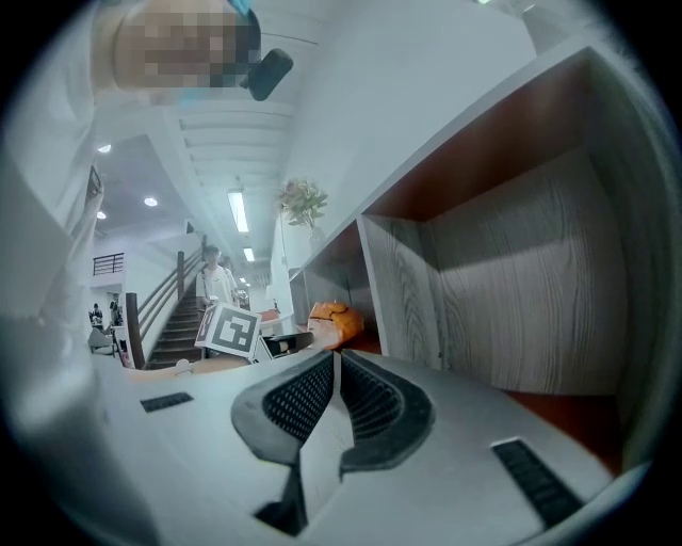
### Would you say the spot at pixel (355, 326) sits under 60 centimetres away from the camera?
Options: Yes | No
Yes

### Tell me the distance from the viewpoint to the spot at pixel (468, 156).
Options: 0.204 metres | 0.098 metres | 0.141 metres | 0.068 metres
0.098 metres

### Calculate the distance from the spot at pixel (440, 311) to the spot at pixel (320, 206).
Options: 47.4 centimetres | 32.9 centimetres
47.4 centimetres

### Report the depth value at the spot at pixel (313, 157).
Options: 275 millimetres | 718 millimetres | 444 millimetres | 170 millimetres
718 millimetres

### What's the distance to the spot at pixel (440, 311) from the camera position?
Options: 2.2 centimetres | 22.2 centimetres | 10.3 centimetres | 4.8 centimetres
22.2 centimetres

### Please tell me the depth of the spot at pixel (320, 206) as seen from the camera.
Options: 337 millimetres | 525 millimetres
525 millimetres

